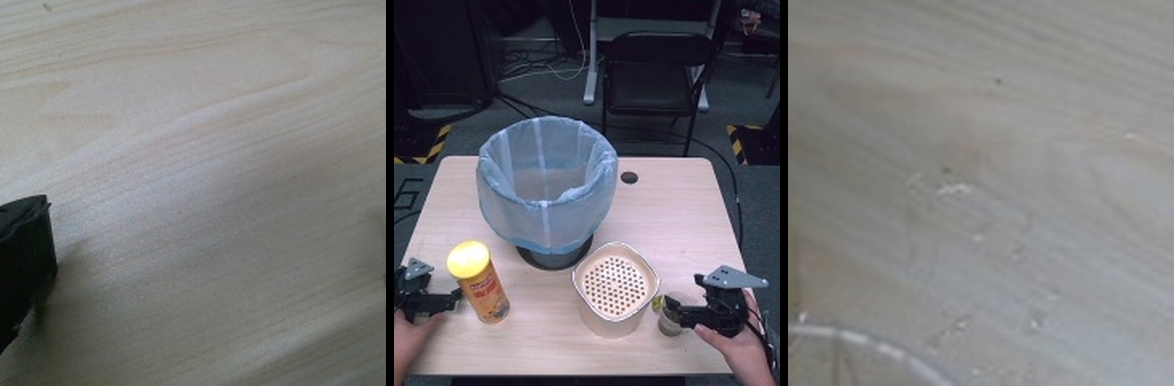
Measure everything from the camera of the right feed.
Find the depth of point (845, 258). A rough figure will do. Answer: approximately 240mm
what is distance of point (1065, 167) to the camera
A rough figure will do. Answer: approximately 267mm
closer one? point (1136, 266) / point (994, 84) Answer: point (1136, 266)
How much distance separates the camera from point (872, 293)? A rough figure will do. Answer: approximately 233mm
